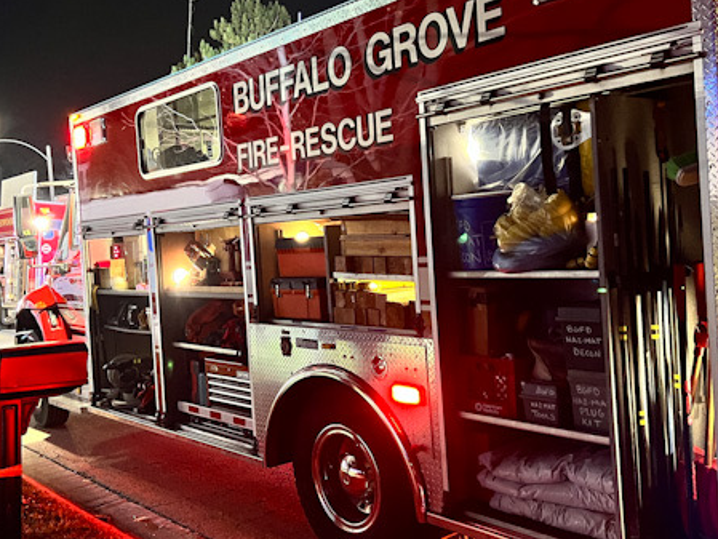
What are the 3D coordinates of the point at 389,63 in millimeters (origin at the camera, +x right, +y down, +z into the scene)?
(155, -1064, 4030)

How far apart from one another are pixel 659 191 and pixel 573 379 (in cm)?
89

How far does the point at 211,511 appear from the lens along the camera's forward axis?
18.3ft

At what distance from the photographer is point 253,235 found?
196 inches

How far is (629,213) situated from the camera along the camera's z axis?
3.27 m

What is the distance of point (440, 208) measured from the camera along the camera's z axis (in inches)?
148

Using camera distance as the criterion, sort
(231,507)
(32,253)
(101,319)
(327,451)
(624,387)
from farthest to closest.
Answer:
(32,253) > (101,319) > (231,507) > (327,451) > (624,387)

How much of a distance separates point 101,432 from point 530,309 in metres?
5.70

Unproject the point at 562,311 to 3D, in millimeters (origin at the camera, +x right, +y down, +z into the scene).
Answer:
(902, 184, 3547)

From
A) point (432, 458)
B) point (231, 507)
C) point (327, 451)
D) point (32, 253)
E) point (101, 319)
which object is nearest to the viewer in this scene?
point (432, 458)

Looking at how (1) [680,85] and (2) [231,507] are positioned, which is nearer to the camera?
(1) [680,85]

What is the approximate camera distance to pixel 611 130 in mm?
3196

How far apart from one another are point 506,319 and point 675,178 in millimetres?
1013

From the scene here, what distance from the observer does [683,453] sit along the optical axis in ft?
11.0

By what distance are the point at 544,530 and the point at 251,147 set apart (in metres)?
2.85

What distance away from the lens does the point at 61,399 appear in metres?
7.64

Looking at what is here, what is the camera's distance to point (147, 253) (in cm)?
603

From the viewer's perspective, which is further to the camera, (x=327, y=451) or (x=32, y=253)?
(x=32, y=253)

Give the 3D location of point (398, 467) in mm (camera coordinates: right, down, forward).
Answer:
(208, 1043, 4153)

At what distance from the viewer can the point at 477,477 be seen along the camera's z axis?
3.89m

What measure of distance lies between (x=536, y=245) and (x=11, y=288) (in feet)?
60.1

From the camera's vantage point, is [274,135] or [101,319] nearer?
[274,135]

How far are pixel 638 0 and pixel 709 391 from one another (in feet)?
5.19
